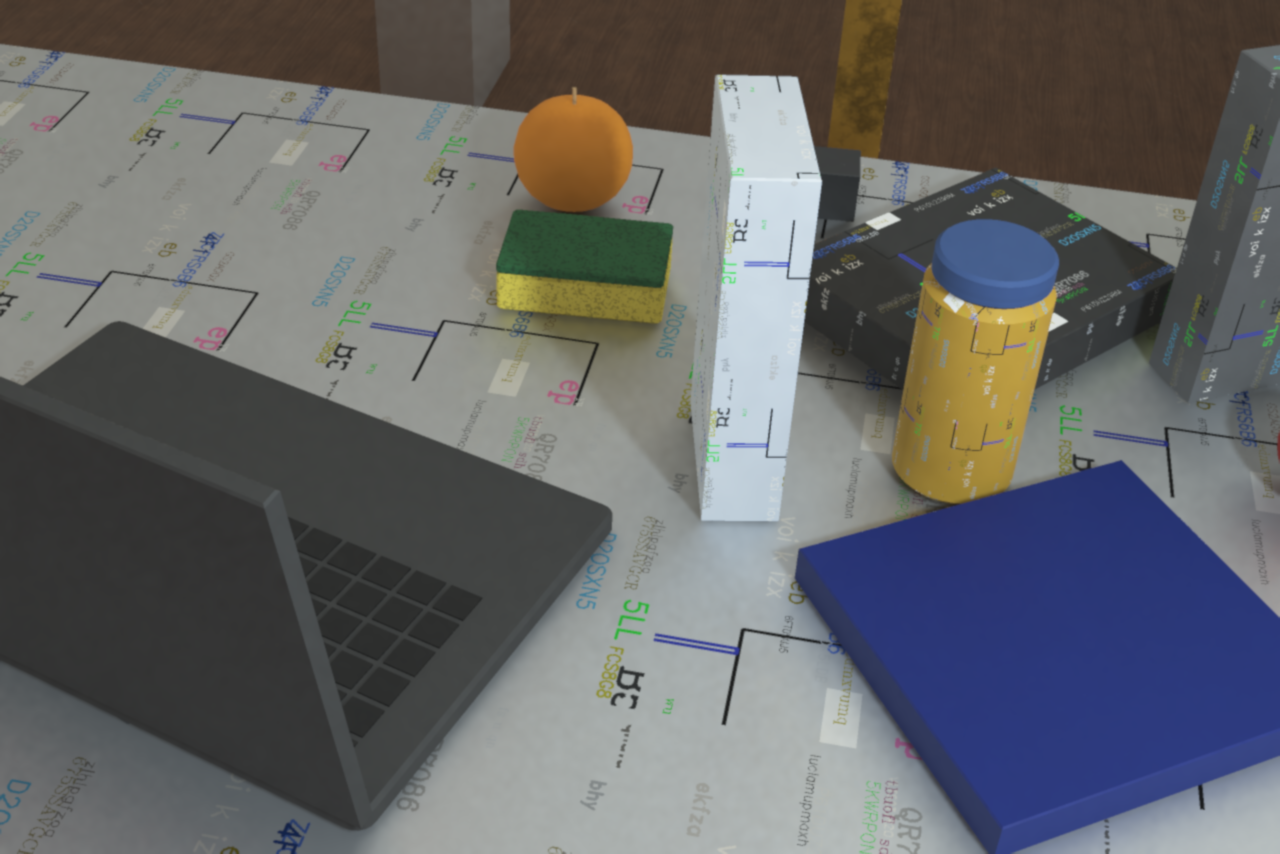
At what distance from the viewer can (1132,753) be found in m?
0.658

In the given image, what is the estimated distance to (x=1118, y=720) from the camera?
671 millimetres

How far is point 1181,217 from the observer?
40.57 inches

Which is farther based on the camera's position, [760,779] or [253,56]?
[253,56]

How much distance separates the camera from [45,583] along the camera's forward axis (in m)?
0.614

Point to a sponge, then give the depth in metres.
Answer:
(585, 266), 0.902 metres

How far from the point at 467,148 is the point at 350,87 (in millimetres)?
2024

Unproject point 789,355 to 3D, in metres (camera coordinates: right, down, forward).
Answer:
(0.067, -0.032, 0.726)

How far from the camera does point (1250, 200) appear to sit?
0.799m

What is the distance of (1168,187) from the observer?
9.270ft

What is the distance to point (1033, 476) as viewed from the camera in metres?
0.824

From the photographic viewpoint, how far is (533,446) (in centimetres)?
82.7

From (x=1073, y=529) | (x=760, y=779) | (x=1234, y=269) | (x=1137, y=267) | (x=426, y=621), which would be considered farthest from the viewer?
(x=1137, y=267)

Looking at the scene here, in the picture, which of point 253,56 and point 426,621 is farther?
point 253,56

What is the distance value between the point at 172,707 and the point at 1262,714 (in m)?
0.447

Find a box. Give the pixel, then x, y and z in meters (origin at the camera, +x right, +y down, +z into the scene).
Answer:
(752, 293), at (0.049, -0.058, 0.704)

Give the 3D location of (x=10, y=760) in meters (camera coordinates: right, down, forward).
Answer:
(-0.256, 0.136, 0.658)

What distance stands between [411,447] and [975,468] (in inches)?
10.90

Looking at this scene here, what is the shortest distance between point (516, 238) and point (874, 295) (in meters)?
0.205
